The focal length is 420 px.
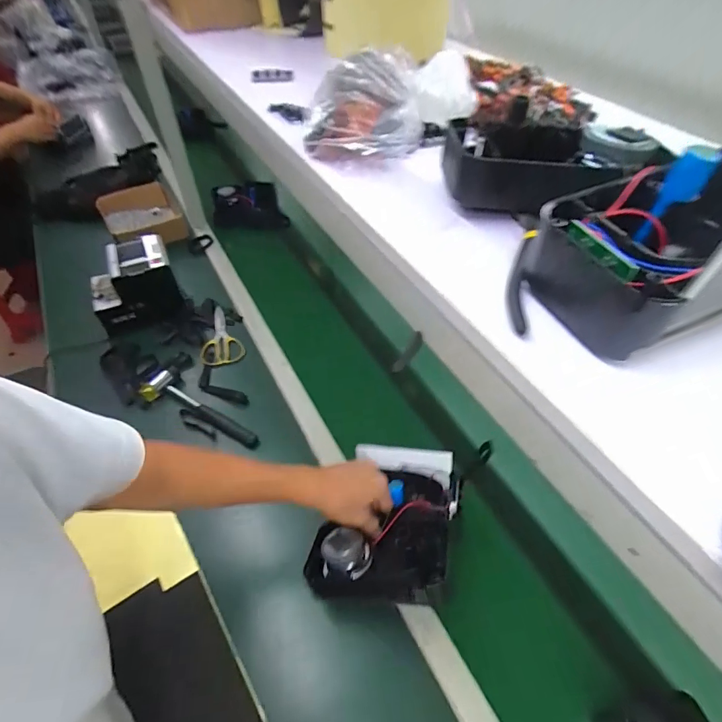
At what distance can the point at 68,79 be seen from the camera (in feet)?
6.64

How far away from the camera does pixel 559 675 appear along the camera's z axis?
55.0 cm

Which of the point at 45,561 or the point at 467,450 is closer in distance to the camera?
the point at 45,561

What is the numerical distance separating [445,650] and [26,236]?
155.2 cm

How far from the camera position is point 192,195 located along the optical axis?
4.018 ft

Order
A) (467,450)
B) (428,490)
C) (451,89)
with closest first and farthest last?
(451,89)
(428,490)
(467,450)

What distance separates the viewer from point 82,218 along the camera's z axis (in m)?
1.24

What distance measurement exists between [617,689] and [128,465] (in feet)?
2.05

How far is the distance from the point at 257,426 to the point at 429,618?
0.43 metres

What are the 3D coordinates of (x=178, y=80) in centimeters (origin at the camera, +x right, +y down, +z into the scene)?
(-72.2, -110.5, 165.1)

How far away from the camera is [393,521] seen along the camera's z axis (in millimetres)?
518

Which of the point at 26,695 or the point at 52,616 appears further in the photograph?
the point at 52,616

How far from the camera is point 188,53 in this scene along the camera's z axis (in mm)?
675

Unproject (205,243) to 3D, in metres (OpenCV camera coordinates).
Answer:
(-0.431, -0.325, 1.159)

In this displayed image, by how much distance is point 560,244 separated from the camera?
0.24 metres

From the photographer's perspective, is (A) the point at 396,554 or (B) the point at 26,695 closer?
(B) the point at 26,695

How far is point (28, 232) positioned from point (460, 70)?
1421 mm

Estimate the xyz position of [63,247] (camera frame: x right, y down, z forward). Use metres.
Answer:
(-0.888, -0.339, 1.250)

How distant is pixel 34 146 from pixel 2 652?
1.96 metres

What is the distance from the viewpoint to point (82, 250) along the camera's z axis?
1252 mm

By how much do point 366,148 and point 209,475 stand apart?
0.36 metres

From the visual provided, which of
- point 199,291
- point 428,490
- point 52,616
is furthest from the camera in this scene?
point 199,291

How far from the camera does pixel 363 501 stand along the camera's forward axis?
0.51 metres
